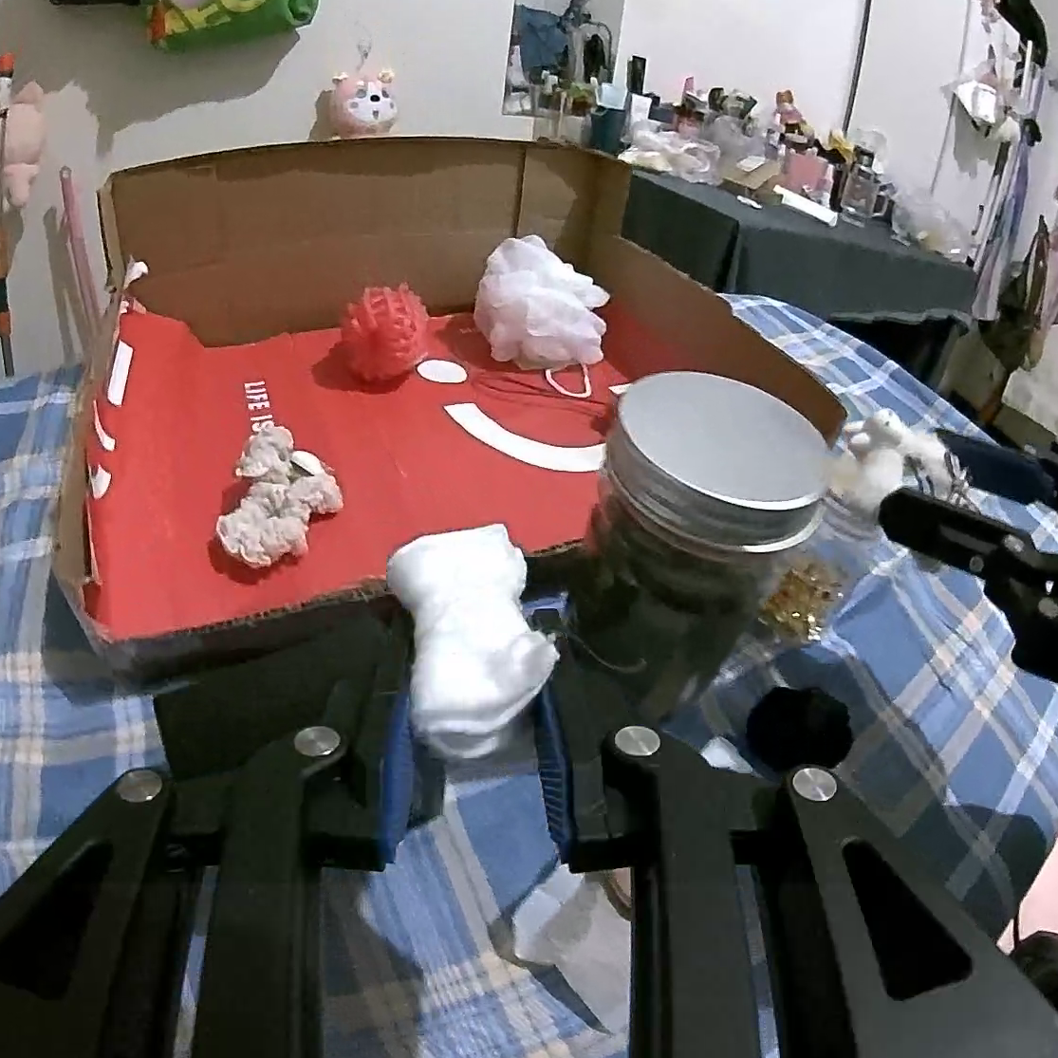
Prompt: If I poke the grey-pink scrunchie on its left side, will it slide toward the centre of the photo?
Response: Yes

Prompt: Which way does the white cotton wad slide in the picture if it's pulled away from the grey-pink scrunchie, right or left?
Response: Right

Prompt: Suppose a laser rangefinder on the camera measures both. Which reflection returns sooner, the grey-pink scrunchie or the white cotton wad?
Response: The white cotton wad

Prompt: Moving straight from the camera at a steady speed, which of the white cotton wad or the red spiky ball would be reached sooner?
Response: The white cotton wad

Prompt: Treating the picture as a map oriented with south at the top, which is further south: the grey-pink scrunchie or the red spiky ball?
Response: The red spiky ball

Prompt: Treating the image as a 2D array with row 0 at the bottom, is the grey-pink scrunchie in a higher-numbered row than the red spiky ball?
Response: No

